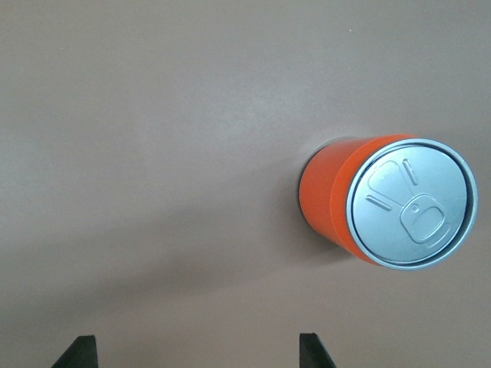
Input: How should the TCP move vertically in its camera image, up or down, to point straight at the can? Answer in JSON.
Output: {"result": "up"}
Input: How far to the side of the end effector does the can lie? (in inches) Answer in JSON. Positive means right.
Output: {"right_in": 8.9}
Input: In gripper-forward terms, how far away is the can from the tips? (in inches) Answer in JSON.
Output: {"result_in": 10.5}
